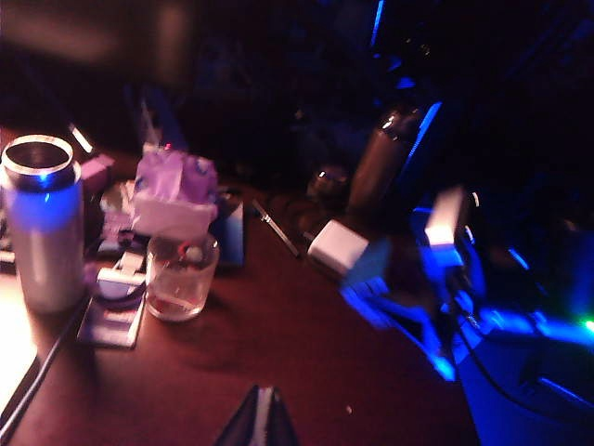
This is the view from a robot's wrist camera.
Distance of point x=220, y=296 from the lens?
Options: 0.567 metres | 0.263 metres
0.567 metres
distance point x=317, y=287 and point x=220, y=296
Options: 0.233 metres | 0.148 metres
0.148 metres
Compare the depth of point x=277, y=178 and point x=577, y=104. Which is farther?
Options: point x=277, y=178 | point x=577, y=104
point x=577, y=104
